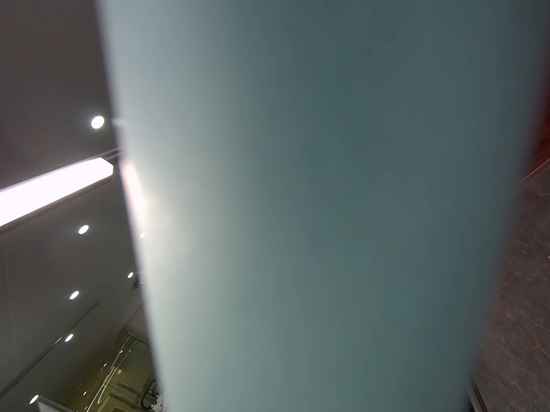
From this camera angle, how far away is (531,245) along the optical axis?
409 mm

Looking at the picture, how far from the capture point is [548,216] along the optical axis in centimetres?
40.7

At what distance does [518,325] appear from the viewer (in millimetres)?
369

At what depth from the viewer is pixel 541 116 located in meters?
0.472

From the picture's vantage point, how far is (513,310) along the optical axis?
38.7cm

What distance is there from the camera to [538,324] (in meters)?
0.347

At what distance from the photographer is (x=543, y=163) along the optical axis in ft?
1.606

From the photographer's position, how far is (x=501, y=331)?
389 millimetres

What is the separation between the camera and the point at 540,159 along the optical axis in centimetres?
50.1

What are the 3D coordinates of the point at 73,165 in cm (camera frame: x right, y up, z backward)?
(-50.4, 9.6, -62.1)

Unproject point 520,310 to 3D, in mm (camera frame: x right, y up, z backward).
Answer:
(434, -172, -377)

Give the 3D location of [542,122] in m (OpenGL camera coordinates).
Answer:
(0.609, 0.178, -0.475)
